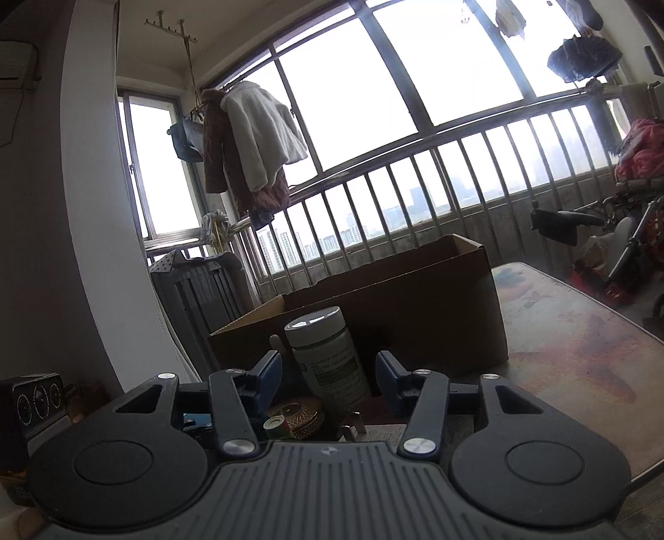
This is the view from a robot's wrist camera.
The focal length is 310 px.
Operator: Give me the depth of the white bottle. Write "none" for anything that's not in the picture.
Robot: Approximately 0.25m.
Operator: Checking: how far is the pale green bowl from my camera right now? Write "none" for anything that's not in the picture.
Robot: none
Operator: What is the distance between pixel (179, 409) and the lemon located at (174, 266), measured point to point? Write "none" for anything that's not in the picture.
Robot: none
